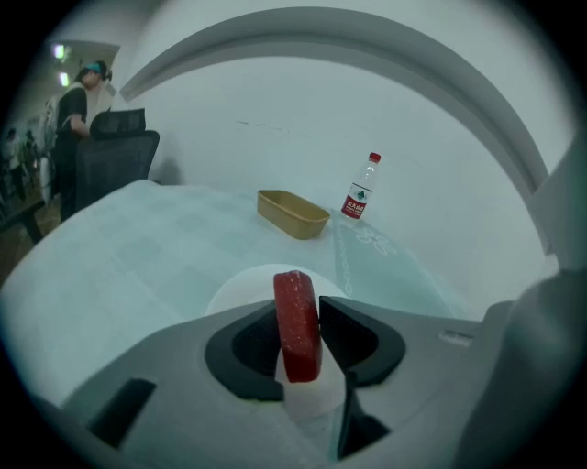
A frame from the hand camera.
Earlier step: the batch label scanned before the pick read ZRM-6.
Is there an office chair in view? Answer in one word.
Yes

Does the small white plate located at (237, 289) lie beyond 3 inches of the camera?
Yep.

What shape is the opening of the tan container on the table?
Rectangular with rounded corners

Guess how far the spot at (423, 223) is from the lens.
18.2 inches or so.

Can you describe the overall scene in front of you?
My gripper is holding a dark red block-like object above a white plate on a table with a pale checked cloth. A tan open container and a clear bottle with a red cap stand further back near a white wall. At the left there is a black office chair, with people in the room beyond.

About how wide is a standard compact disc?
A standard compact disc is about 12 centimetres across.

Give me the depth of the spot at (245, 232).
It's 9.2 inches away.

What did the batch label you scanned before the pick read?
ZRM-6

